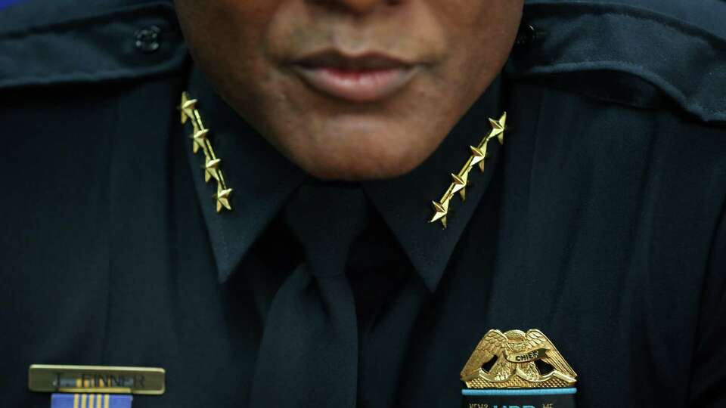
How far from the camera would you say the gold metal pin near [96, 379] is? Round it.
around 92 cm
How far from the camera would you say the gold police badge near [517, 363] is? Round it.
around 89 cm
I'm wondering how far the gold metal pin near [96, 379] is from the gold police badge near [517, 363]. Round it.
around 20 cm
